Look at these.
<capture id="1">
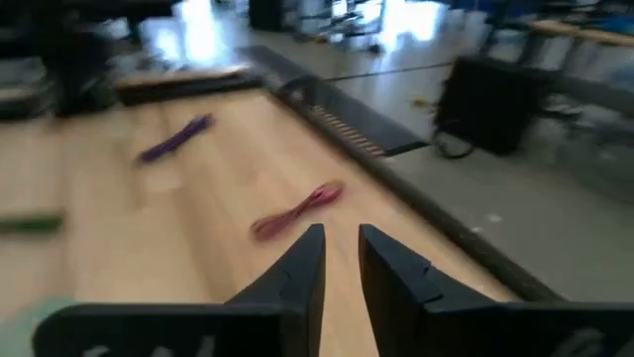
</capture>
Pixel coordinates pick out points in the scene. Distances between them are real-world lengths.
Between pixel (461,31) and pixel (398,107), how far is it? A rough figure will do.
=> Looks like 2.9 m.
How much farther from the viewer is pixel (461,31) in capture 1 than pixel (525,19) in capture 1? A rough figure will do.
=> The gap is 2.4 m.
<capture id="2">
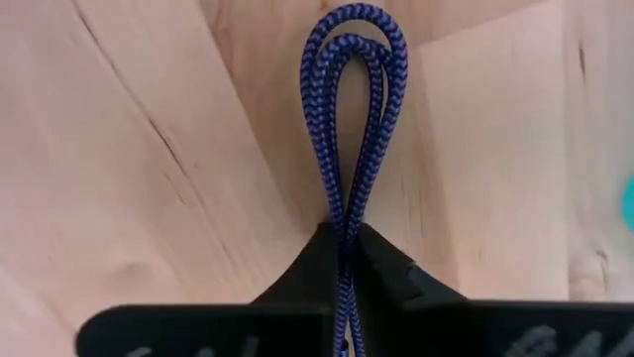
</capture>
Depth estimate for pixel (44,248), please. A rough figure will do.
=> 0.1 m or so.
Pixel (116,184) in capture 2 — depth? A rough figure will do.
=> Roughly 0.1 m from the viewpoint.
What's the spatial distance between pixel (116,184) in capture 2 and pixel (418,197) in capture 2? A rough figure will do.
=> They're about 0.1 m apart.
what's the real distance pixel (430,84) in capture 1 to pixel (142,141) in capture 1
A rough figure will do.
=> Around 3.5 m.
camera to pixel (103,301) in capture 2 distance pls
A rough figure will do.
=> Looks like 0.1 m.
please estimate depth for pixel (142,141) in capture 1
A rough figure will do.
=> Somewhere near 0.5 m.
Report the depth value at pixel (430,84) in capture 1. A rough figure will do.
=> Estimated at 3.5 m.
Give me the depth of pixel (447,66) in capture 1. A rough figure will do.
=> The depth is 4.0 m.
